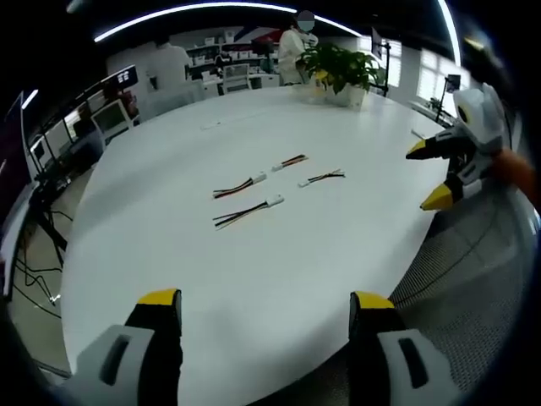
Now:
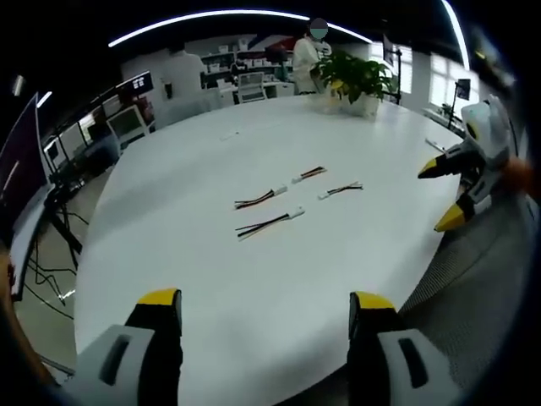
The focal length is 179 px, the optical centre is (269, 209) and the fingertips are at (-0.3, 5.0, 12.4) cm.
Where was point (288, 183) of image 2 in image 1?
[268, 171]
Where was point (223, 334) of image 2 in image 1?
[208, 326]
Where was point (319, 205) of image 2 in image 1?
[299, 192]
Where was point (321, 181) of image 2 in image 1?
[302, 169]
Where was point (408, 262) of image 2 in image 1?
[396, 252]
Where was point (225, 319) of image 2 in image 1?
[208, 310]
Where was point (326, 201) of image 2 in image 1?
[307, 189]
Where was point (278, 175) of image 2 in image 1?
[259, 164]
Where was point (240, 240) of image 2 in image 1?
[218, 229]
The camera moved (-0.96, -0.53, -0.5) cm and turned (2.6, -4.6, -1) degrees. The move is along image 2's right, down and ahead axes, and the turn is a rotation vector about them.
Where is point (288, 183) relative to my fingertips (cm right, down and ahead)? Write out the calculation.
In image 1: (268, 171)
Lens distortion: small
Corrected for the turn = (268, 171) rotated by (-2.6, 4.6, 1) degrees = (283, 179)
Shift in x = 283 - 288 = -5 px, too small to triangulate
Depth ≈ 31.7 cm
Right of the camera ≈ 3.5 cm
Down from the camera ≈ -4.7 cm
From the fingertips = (right, down, depth) - fingertips = (3.5, -4.7, 31.7) - (-0.3, 5.0, 12.4) = (3.8, -9.7, 19.3) cm
Between the fingers? no
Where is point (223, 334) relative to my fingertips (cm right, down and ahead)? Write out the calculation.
In image 1: (208, 326)
Lens distortion: too large to triangulate
Depth ≈ 14.5 cm
Right of the camera ≈ -4.7 cm
Down from the camera ≈ 12.7 cm
From the fingertips = (right, down, depth) - fingertips = (-4.7, 12.7, 14.5) - (-0.3, 5.0, 12.4) = (-4.4, 7.7, 2.1) cm
Between the fingers? no
